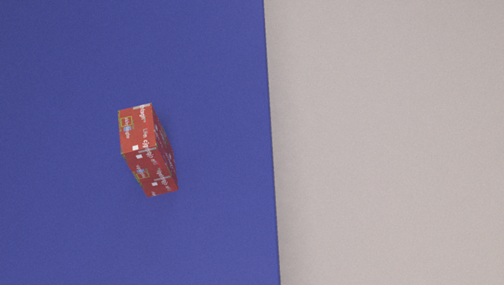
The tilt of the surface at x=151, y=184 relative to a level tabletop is 90°.
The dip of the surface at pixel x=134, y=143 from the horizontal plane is 0°.
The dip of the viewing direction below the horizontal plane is 56°.
